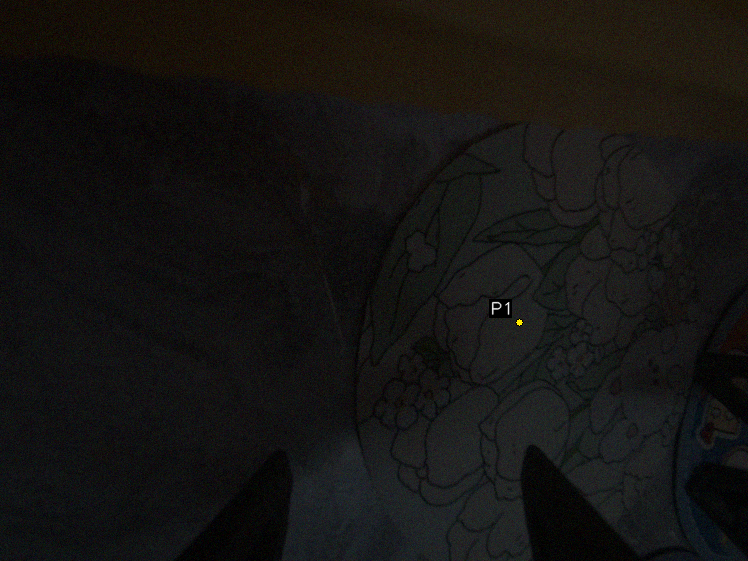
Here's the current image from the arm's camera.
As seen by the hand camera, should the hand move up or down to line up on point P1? up
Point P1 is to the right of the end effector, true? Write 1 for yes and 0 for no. 1
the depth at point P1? 12.6 cm
